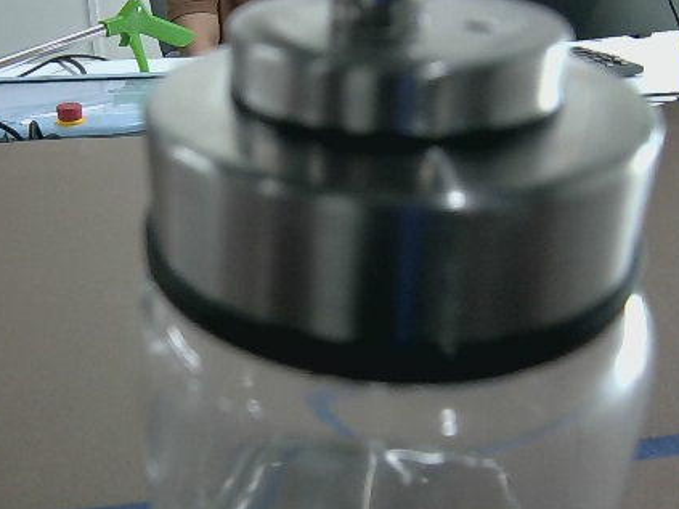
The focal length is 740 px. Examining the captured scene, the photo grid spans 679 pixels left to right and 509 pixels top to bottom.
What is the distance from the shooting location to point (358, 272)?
0.227m

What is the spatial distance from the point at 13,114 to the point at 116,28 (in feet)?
0.820

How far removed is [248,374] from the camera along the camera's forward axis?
0.792 ft

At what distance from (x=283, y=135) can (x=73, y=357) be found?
0.154 metres

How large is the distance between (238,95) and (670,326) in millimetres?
241

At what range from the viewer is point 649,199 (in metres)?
0.513

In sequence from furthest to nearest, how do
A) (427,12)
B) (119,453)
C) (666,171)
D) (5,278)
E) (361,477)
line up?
(666,171) → (5,278) → (427,12) → (119,453) → (361,477)

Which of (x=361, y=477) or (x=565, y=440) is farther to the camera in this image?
(x=565, y=440)

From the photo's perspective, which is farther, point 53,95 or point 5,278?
point 53,95

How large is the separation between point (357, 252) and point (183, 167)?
0.090 m

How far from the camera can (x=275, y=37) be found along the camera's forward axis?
0.288 metres

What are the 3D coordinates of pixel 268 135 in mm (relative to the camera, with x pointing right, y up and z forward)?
(-25, 43, 265)

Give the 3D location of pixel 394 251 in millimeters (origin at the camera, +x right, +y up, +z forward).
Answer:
(16, 1, 226)

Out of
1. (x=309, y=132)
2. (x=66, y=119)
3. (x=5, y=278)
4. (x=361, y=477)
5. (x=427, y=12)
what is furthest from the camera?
(x=66, y=119)

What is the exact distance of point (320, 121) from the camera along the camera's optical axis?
0.877 feet

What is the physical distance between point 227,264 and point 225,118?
0.237ft

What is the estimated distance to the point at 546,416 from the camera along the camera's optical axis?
234mm

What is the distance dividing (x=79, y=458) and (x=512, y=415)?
16.3 cm

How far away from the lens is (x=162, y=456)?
24.8 cm

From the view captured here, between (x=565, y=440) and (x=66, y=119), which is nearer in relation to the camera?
(x=565, y=440)

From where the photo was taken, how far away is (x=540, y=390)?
0.790ft

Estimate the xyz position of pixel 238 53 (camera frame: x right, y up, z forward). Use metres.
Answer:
(-0.043, 0.085, 0.309)

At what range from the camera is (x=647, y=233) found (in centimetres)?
47.3
